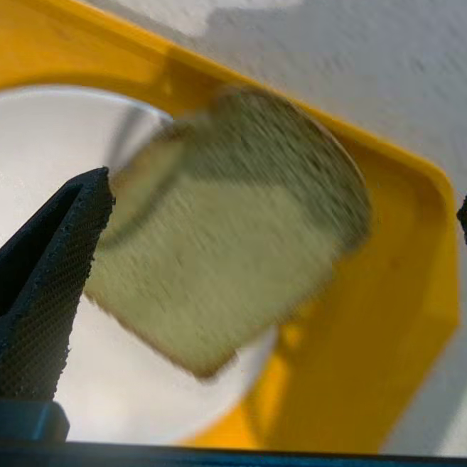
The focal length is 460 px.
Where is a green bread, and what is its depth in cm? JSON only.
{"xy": [242, 212], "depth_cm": 20.5}
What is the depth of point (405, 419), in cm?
28.6
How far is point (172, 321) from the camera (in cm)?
22.8
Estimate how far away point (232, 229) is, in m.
0.209
